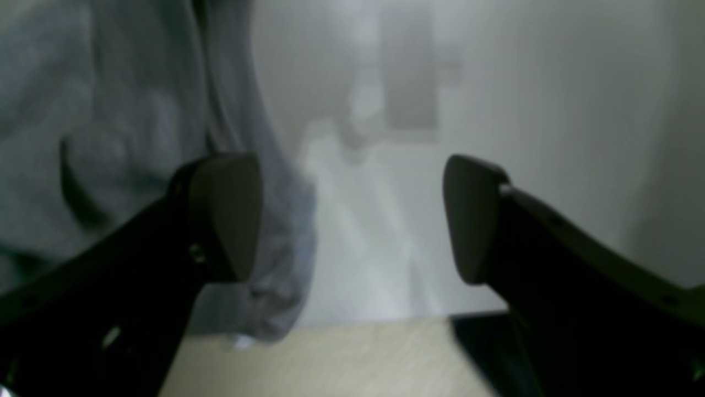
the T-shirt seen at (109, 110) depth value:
17.7 cm.
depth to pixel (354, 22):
18.7 cm.
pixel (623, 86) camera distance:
19.9 cm.
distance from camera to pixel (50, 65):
17.5 cm.
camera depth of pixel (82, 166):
17.5 cm.
